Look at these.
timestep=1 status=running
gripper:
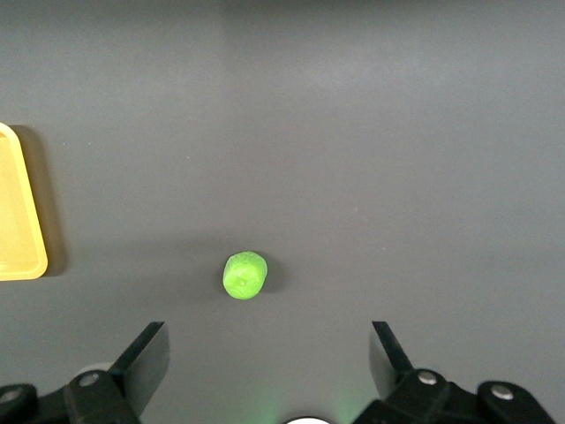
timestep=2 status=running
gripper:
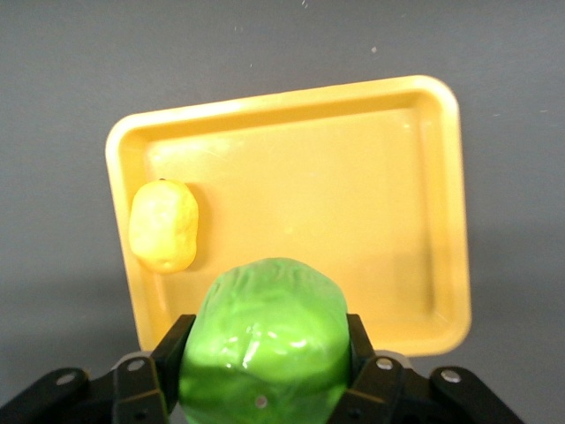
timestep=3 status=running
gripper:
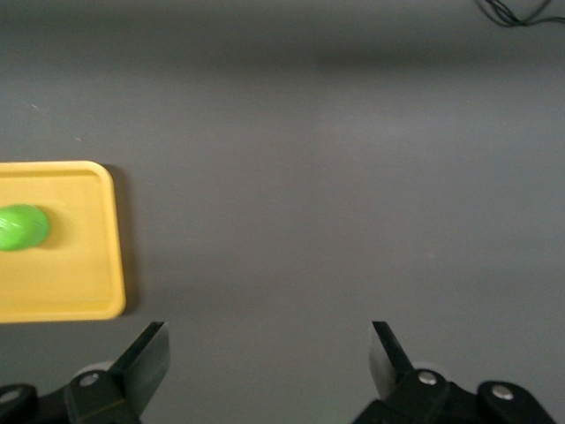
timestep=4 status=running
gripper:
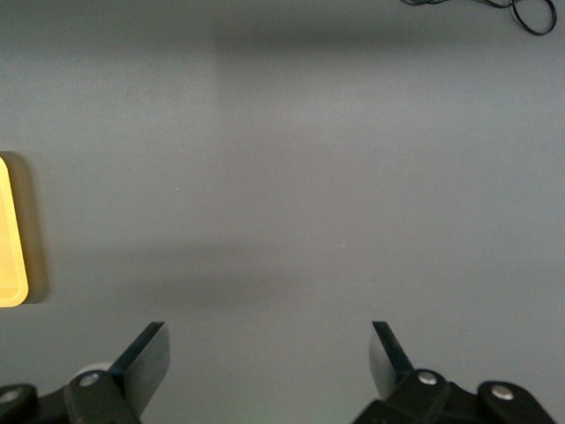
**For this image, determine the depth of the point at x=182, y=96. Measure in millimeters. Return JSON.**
{"value_mm": 538}

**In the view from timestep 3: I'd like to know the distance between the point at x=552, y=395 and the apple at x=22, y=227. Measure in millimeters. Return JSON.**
{"value_mm": 977}

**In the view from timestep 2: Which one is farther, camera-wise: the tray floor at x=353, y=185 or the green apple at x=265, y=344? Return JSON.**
{"value": "tray floor"}

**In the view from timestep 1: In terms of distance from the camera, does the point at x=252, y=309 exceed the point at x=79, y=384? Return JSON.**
{"value": true}

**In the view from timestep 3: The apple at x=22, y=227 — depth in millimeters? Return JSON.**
{"value_mm": 508}

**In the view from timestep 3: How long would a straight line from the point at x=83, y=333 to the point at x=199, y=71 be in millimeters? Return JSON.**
{"value_mm": 499}

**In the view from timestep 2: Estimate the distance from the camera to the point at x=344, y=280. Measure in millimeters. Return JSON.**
{"value_mm": 354}

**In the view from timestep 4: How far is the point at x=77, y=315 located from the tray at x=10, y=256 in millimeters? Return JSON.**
{"value_mm": 151}

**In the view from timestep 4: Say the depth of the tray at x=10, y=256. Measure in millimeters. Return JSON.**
{"value_mm": 585}

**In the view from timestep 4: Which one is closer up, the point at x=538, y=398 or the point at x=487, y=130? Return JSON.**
{"value": "point at x=487, y=130"}

